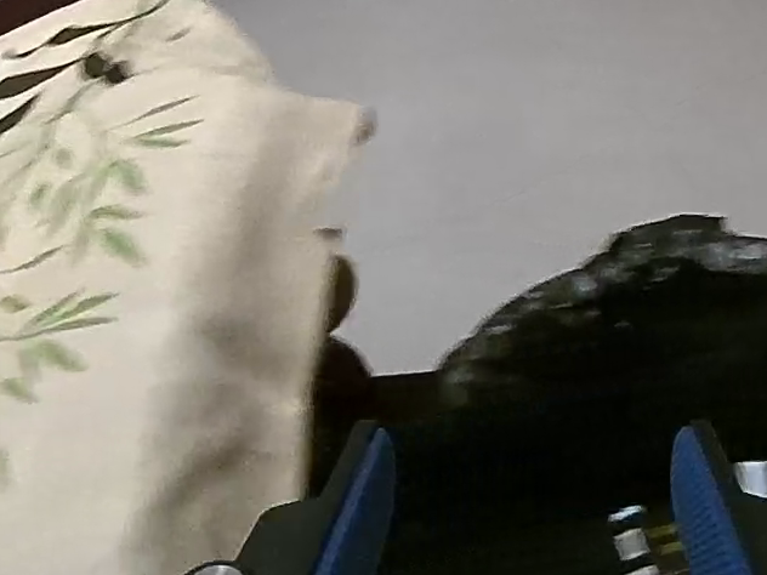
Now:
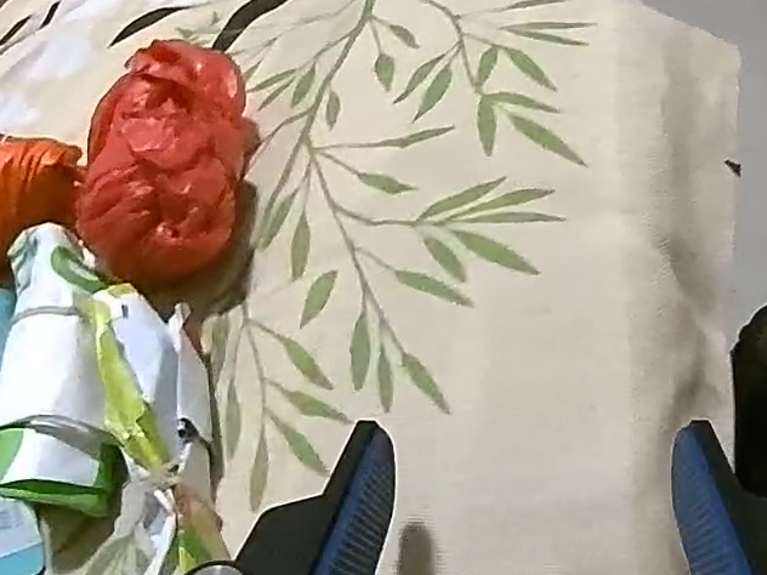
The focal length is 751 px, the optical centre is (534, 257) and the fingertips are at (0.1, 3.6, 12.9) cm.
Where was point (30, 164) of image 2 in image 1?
out of view
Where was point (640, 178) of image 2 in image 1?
[192, 270]
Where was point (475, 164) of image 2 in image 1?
[66, 278]
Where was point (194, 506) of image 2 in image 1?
out of view
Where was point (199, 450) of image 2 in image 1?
out of view
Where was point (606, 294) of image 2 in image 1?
[134, 382]
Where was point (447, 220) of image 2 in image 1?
[39, 331]
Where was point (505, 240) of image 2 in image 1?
[71, 344]
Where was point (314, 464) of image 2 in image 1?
out of view
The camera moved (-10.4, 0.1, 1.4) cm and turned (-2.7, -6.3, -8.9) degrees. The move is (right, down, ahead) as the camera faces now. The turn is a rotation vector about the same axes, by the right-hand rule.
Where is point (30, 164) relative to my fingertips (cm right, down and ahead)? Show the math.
Same point in image 1: out of view, so can't triangulate
Depth by eye: about 19.3 cm
Right of the camera: about -15.6 cm
Down from the camera: about -2.9 cm
Offset = (right, down, depth) - fingertips = (-15.6, -2.9, 19.3) - (0.1, 3.6, 12.9) = (-15.7, -6.5, 6.4) cm
Would closing now pinch that exact spot? no
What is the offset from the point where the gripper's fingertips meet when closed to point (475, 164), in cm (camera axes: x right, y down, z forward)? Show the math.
Same point in image 1: (66, 278)
Lens distortion: too large to triangulate
Depth by eye: about 19.9 cm
Right of the camera = (x - centre x) * depth / focal length = (475 - 534) * 19.9 / 751 = -1.6 cm
Down from the camera = (y - centre y) * depth / focal length = (164 - 257) * 19.9 / 751 = -2.5 cm
Offset = (right, down, depth) - fingertips = (-1.6, -2.5, 19.9) - (0.1, 3.6, 12.9) = (-1.7, -6.1, 7.0) cm
Would closing now pinch that exact spot? no
